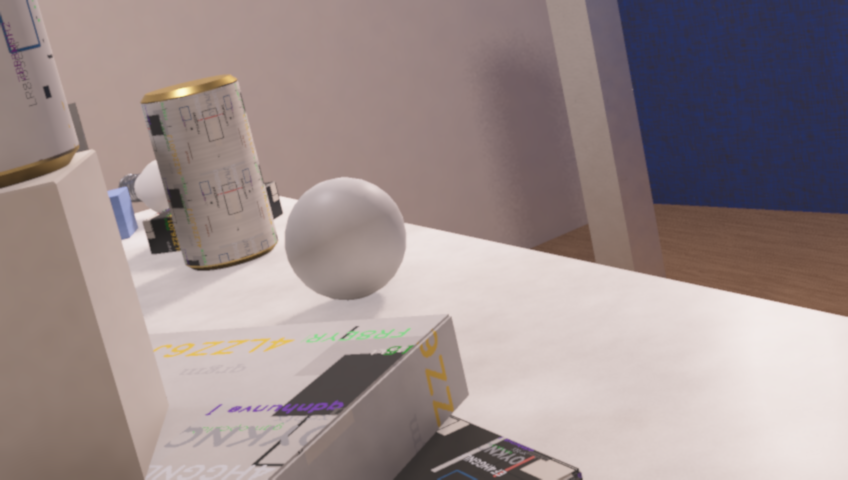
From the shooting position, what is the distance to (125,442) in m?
0.34

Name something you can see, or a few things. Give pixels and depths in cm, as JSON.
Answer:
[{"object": "can", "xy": [210, 172], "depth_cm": 77.7}]

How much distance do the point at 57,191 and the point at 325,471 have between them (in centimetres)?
11.3

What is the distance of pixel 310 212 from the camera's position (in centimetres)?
62.4

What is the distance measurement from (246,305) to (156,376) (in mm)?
293

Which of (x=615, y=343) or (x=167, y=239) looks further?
(x=167, y=239)

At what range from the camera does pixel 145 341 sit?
39.5 centimetres

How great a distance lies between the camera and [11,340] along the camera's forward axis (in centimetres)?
33.5

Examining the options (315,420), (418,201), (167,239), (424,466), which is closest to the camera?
(315,420)

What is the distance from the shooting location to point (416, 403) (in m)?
0.41

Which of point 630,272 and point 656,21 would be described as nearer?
point 630,272

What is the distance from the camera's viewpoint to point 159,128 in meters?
0.78

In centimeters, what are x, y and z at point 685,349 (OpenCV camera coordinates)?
(10.5, 4.4, 47.7)

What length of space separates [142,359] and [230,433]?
3.9 cm

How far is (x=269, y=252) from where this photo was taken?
0.81 metres

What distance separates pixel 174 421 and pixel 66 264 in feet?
0.27

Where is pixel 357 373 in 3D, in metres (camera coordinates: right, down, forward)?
(-0.022, 0.045, 0.400)

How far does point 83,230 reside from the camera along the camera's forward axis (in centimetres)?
34.5
